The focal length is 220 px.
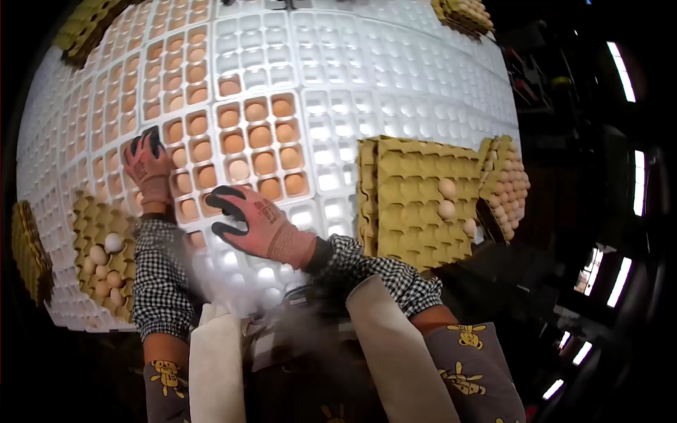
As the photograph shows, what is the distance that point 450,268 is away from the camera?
1807mm

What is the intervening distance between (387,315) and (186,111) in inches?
19.12

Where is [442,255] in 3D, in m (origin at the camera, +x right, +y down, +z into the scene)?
(0.258, 0.105, 0.460)

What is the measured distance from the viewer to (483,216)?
23.50 inches

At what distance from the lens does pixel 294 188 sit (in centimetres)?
47.1

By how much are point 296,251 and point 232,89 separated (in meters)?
0.353

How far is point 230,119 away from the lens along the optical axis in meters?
0.387

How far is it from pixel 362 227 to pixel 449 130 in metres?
0.422

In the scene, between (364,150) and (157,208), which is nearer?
(157,208)

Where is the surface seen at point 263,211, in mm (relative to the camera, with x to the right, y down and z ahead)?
(-92, 1, 274)

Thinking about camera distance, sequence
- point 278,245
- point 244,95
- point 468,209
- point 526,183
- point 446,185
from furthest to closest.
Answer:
point 526,183 > point 468,209 > point 446,185 > point 244,95 > point 278,245

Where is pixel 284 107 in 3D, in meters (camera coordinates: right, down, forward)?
(-0.110, -0.231, 0.432)

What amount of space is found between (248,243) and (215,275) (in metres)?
0.226

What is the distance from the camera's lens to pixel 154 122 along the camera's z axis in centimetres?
30.5

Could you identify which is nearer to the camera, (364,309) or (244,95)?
(364,309)

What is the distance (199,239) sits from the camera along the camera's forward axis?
0.386m

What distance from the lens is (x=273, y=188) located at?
17.71 inches

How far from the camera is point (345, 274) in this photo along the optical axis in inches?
11.56

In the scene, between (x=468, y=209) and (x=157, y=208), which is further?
(x=468, y=209)

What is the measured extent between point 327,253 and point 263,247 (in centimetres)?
9.2

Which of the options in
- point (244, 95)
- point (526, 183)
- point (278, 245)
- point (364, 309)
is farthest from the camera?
point (526, 183)

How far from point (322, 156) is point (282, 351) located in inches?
16.19

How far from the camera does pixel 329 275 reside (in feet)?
0.892
